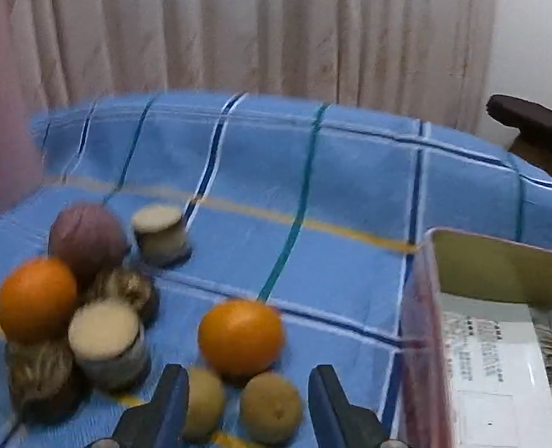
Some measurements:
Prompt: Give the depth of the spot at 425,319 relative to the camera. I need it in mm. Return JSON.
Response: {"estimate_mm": 154}

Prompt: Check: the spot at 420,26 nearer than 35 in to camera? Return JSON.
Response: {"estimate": false}

